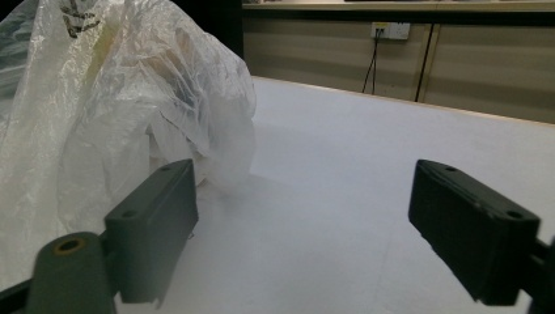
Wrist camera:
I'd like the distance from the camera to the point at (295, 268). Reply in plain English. About 20.4 centimeters.
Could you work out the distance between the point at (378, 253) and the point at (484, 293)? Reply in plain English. roughly 15.1 centimeters
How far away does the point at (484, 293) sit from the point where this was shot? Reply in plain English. The point at (484, 293) sits about 6.9 centimeters away.
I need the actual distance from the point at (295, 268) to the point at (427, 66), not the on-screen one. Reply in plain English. Roughly 147.6 centimeters.
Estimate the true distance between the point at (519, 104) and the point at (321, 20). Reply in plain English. Close to 96.9 centimeters.
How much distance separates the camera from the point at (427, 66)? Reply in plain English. 137.8 centimeters.
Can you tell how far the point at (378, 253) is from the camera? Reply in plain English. Depth: 21.2 centimeters.
